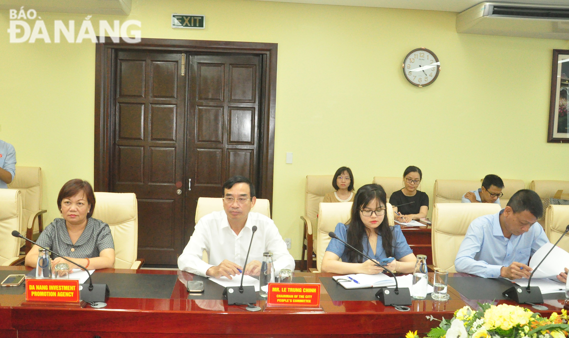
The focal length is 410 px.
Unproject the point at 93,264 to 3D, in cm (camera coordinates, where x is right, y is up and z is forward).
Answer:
(-93, -46, 200)

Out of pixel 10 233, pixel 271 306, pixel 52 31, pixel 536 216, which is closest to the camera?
pixel 271 306

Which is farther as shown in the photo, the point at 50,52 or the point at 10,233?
the point at 50,52

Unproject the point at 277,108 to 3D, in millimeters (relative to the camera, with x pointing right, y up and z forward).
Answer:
(-75, 617, 4203)

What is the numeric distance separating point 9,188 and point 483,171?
483 cm

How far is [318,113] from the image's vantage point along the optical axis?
4254 millimetres

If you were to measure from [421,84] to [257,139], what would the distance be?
1.80 meters

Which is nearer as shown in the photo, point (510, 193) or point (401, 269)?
point (401, 269)

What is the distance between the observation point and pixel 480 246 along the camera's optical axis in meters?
2.32

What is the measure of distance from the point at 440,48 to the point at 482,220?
2.54 metres

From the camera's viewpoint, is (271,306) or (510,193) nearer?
(271,306)

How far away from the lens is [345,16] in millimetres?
4184

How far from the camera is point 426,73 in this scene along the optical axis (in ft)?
14.0

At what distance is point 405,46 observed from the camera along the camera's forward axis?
425 cm

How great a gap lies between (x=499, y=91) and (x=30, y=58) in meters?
4.82

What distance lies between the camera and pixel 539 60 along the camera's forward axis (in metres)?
4.41

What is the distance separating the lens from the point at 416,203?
4031mm

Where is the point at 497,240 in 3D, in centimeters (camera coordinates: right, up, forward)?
(120, -40, 232)

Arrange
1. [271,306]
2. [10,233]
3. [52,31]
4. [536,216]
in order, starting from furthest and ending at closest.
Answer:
[52,31]
[10,233]
[536,216]
[271,306]

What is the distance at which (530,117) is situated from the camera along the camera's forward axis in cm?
446

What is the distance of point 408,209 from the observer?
4.02 metres

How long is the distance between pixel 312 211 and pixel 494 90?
2.35 metres

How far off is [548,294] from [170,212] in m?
3.42
